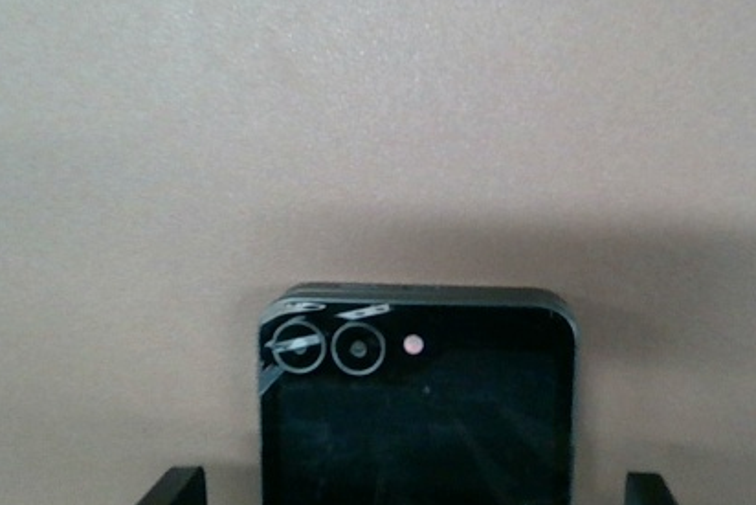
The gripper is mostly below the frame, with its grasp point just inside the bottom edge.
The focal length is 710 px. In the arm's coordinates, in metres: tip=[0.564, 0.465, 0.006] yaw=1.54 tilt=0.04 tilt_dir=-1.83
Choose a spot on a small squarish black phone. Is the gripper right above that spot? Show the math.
Small squarish black phone: pixel (419, 469)
Going straight down, the gripper lands at: (421, 489)
Offset right in the image: about 0.000 m
Offset up in the image: about 0.006 m
Image right, in the arm's axes = (cos(yaw), sin(yaw)) = (cos(1.54), sin(1.54)) = (0.031, 1.000)
Image up, in the arm's axes = (-sin(yaw), cos(yaw)) = (-1.000, 0.031)
Move = offset right * image right + offset up * image up = 0.000 * (0.031, 1.000) + 0.006 * (-1.000, 0.031) = (-0.006, 0.000) m
New position = tip + move = (0.564, 0.465) + (-0.006, 0.000) = (0.558, 0.465) m
Length of the move = sqrt((-0.006)^2 + 0.000^2) = 0.006 m
Lined up (within 0.02 m)? 0.006 < 0.02, so yes
